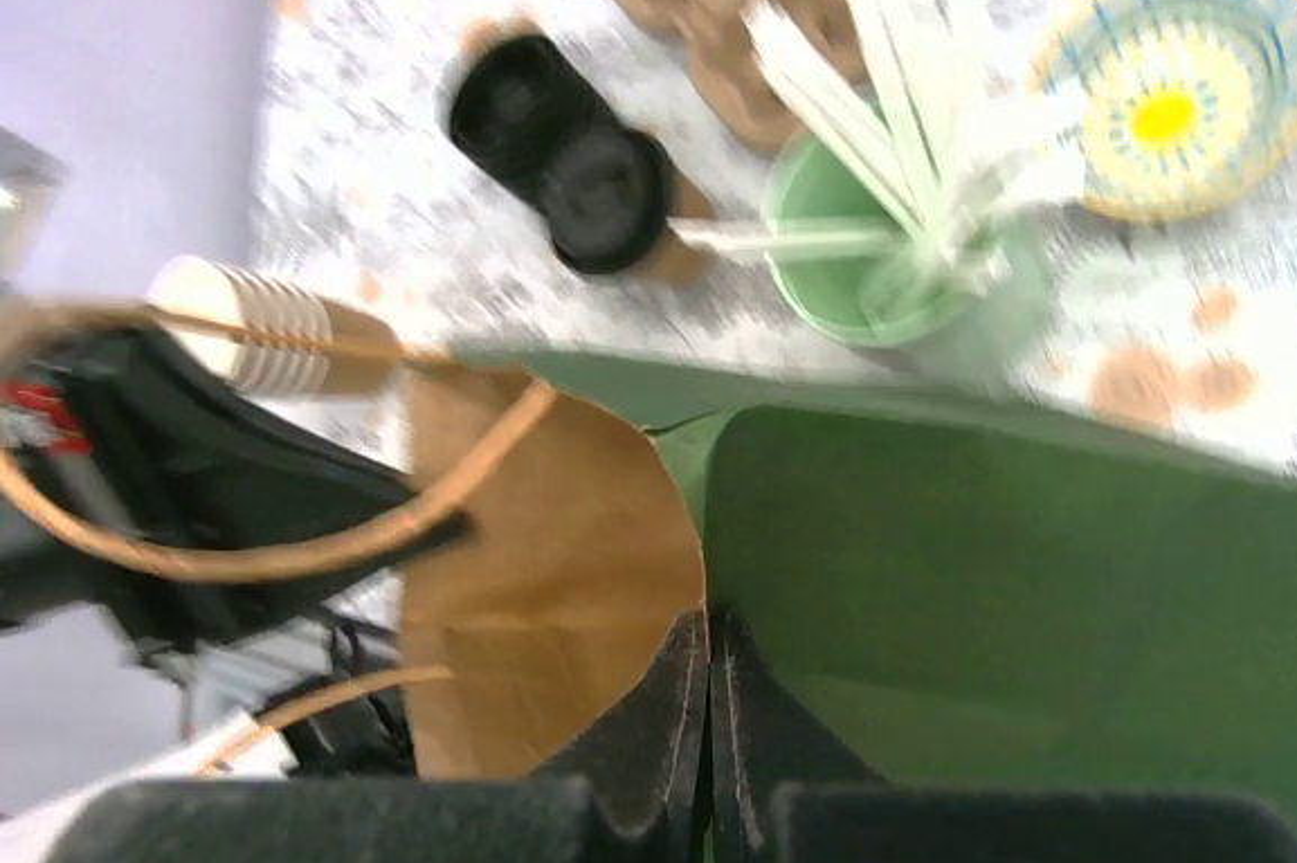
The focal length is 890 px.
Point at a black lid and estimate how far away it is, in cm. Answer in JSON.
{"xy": [612, 183], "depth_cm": 49.1}
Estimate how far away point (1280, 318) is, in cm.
44.0
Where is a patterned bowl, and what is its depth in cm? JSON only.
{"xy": [1196, 66], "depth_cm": 44.2}
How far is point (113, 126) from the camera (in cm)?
70.1
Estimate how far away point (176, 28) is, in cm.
73.4
